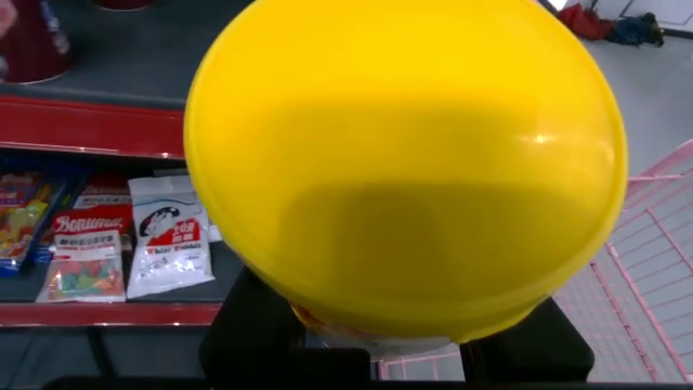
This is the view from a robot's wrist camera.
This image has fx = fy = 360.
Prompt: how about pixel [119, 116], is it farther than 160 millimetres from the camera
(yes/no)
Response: Yes.

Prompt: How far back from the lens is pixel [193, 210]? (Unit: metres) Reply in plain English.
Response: The distance from the camera to pixel [193, 210] is 0.66 metres.

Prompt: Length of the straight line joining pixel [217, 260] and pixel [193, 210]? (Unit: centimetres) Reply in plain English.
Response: distance from pixel [217, 260] to pixel [193, 210] is roughly 10 centimetres

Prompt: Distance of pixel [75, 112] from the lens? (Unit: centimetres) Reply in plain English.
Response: In this image, the depth of pixel [75, 112] is roughly 28 centimetres.

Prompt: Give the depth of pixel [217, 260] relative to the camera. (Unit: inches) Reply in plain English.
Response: Seen from the camera, pixel [217, 260] lies at a depth of 26 inches.

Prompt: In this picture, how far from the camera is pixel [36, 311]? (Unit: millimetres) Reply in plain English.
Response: Relative to the camera, pixel [36, 311] sits at a depth of 579 millimetres.

